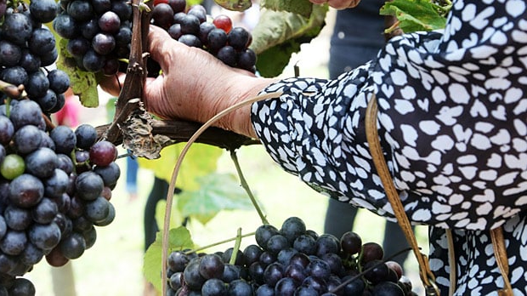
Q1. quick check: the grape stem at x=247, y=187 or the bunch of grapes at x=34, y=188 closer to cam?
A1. bunch of grapes

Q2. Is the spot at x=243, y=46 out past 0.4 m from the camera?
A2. yes

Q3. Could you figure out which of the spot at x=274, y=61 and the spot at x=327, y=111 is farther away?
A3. spot at x=274, y=61

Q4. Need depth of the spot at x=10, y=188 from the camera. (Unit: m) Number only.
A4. 0.653

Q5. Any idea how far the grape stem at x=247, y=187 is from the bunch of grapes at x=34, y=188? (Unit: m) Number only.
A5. 0.277

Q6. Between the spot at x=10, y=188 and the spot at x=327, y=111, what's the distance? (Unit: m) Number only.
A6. 0.235

